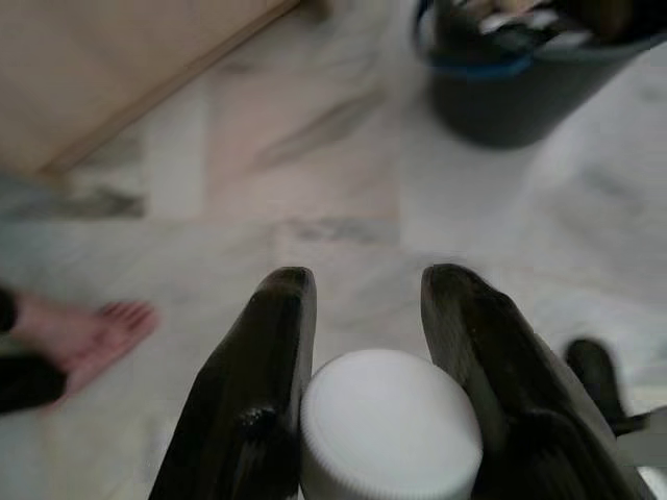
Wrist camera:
Q: How far into the scene is the point at column 349, row 51, counting from the camera, in m? Format: JSON
A: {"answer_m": 0.809}
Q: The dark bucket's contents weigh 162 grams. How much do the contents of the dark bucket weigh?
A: The contents of the dark bucket weigh 162 grams.
Q: From this vantage point, how far off is the point at column 289, row 91, in m? Format: JSON
A: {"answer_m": 0.801}
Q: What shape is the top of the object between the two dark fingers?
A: Its top is round, like a disc.
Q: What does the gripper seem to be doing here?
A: Gripping something with a white lid
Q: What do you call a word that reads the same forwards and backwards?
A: A palindrome
Q: What's the distance from my viewpoint to the point at column 188, row 154, in m? Format: JSON
A: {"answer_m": 0.789}
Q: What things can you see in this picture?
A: Gripper fingers, white cap, bucket, bare foot, tiled floor, wooden panel
Q: Work out how far the white ribbed round cap at column 391, row 427 is from the camera's viewpoint. Give it in m. Format: JSON
A: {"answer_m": 0.061}
